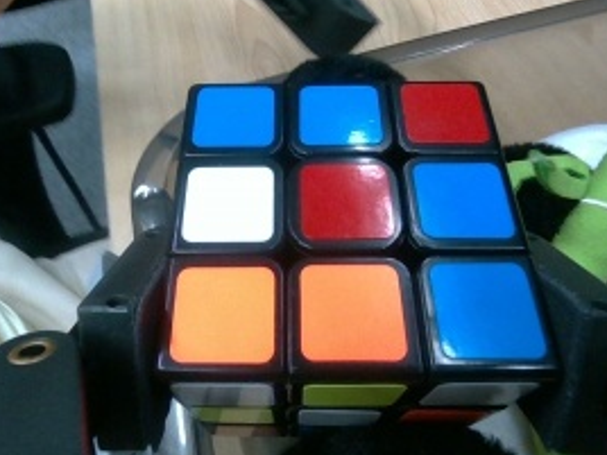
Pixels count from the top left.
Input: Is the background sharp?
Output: No, the background looks soft and slightly blurry.
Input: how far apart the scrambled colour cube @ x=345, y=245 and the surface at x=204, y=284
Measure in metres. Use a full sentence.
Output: The scrambled colour cube @ x=345, y=245 and the surface at x=204, y=284 sit about 0.023 m from each other.
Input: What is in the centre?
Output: It is a scrambled 3x3 puzzle cube with coloured tiles.
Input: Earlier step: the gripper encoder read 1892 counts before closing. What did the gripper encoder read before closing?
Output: The gripper encoder read 1892 counts.
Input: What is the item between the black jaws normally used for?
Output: Solving as a puzzle
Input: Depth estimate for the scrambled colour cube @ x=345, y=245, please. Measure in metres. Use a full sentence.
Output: Measured from the camera, the scrambled colour cube @ x=345, y=245 is 0.079 m away.
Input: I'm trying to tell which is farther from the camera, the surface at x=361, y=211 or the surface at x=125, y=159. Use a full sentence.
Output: Between the surface at x=361, y=211 and the surface at x=125, y=159, the greater distance from the camera belongs to the surface at x=125, y=159.
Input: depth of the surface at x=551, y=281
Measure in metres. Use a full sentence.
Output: The picture puts the surface at x=551, y=281 at a depth of 0.076 m.
